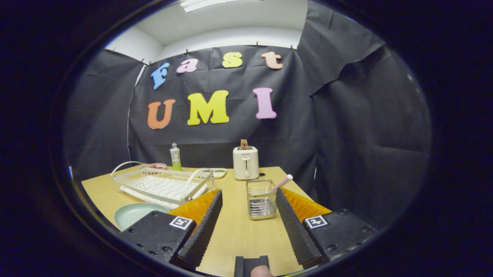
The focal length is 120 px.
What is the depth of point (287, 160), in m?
0.902
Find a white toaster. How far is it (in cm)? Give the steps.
Location: (245, 157)
Edges: (233, 163), (258, 162)
Apparent span = sqrt((258 - 233)^2 + (163 - 162)^2) = 25 px
Physical span: about 11.0 cm
Distance = focal length * physical span / apparent span = 120 * 11.0 / 25 = 52.8 cm
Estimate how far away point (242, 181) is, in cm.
55.6
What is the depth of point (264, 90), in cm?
88.0
